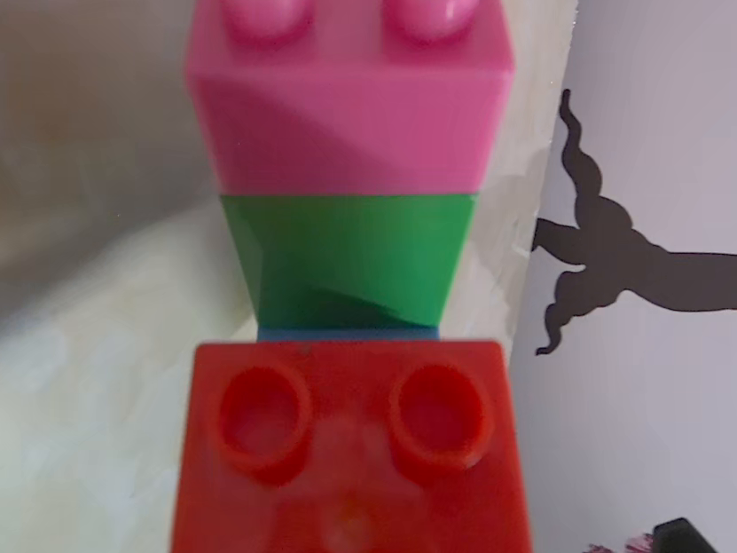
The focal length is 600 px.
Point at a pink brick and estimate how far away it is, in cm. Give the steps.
Pixel: (348, 58)
Edges: (192, 19), (504, 19)
Size in pixels = 504 - 192 = 312 px
Physical size ≈ 3.4 cm
Distance = focal length * physical size / size in pixels = 600 * 3.4 / 312 = 6.5 cm
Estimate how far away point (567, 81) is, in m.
0.544
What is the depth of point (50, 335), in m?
0.108
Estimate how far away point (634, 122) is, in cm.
52.3
